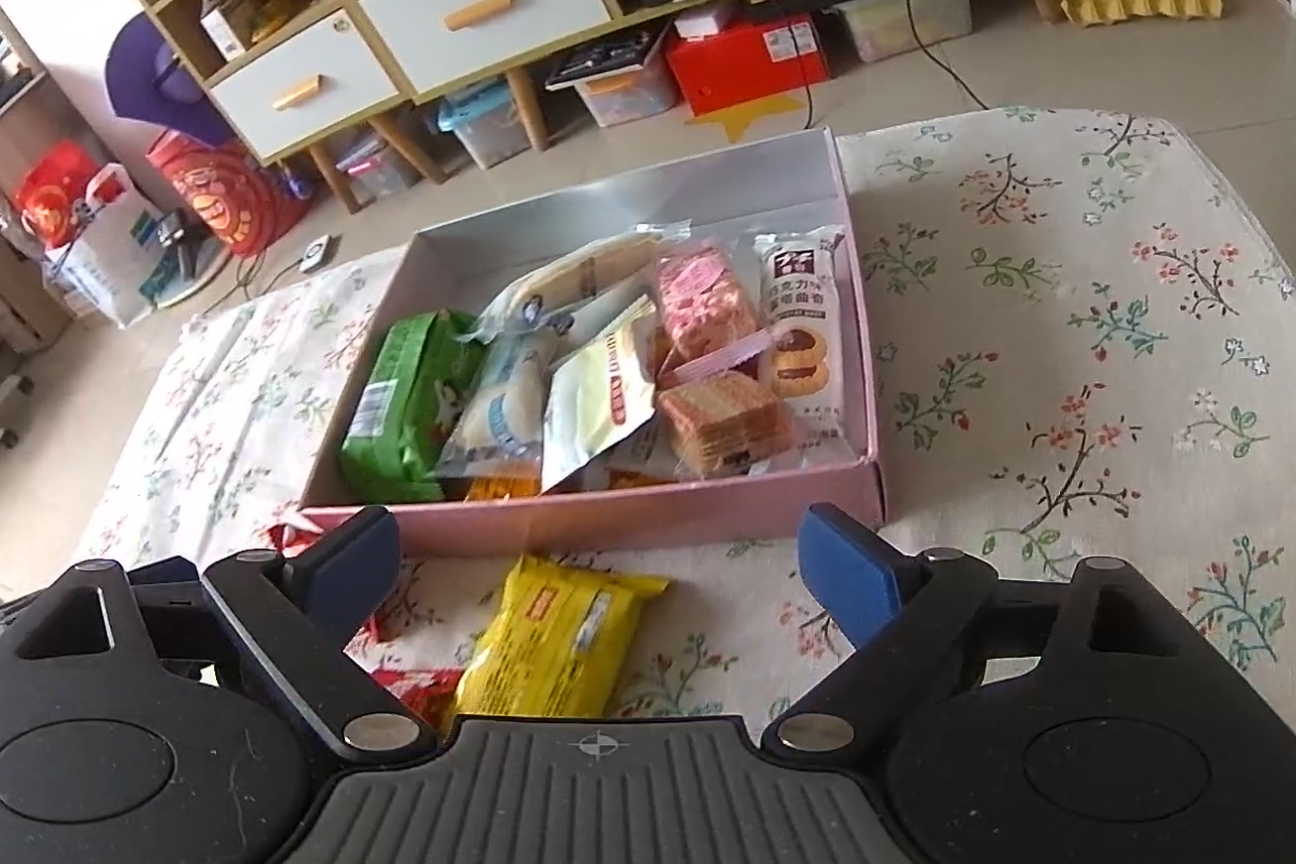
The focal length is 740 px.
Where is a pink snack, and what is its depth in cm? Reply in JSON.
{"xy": [707, 308], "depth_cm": 29.7}
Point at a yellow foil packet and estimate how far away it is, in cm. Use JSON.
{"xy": [552, 649], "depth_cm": 24.7}
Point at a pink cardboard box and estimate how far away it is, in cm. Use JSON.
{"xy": [784, 183], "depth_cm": 37.1}
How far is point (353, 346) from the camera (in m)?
0.470
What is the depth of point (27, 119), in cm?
152.0
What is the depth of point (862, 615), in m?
0.101
